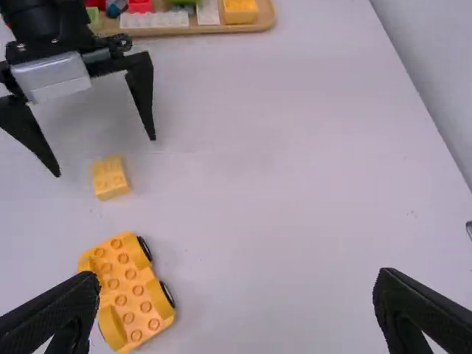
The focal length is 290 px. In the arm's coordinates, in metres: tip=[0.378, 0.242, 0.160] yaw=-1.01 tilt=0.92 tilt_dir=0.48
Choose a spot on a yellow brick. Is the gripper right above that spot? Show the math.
Yellow brick: at (110, 182)
Going straight down, the gripper lands at: (219, 311)
Offset right in the picture ≈ -0.116 m
Offset up in the picture ≈ 0.122 m
Picture right, in the arm's axes = (cos(yaw), sin(yaw)) = (cos(-1.01), sin(-1.01)) = (0.532, -0.847)
Picture up, in the arm's axes = (-sin(yaw), cos(yaw)) = (0.847, 0.532)
Move = offset right * picture right + offset up * picture up = -0.116 * (0.532, -0.847) + 0.122 * (0.847, 0.532) = (0.042, 0.163) m
New position = tip + move = (0.378, 0.242) + (0.042, 0.163) = (0.420, 0.405) m
Length of the move = sqrt(0.042^2 + 0.163^2) = 0.168 m
Lined up (within 0.02 m)? 0.168 >= 0.02, so no
